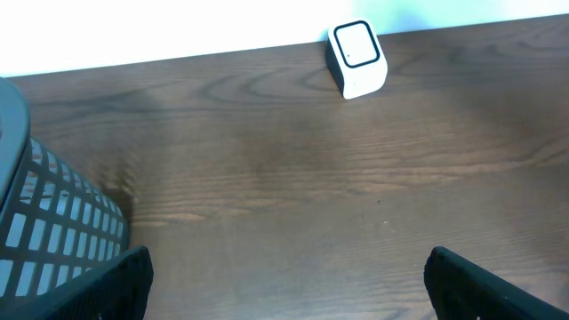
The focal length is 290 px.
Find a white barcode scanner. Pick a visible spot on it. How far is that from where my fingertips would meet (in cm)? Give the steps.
Where the fingertips would meet: at (283, 262), depth ~ 9.5 cm
White barcode scanner: at (356, 61), depth ~ 52.4 cm
Forward = object depth - fingertip depth = 52.4 - 9.5 = 42.9 cm
Right of the fingertips ~ 12.9 cm
Down from the fingertips ~ -21.3 cm
Distance = sqrt(forward**2 + right**2 + down**2) = sqrt(42.9**2 + 12.9**2 + (-21.3)**2) = 49.6 cm
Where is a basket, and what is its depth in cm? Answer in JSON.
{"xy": [64, 230], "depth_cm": 28.8}
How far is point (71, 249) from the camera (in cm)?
29.8
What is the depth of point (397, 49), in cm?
62.5
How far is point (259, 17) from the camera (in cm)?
55.8
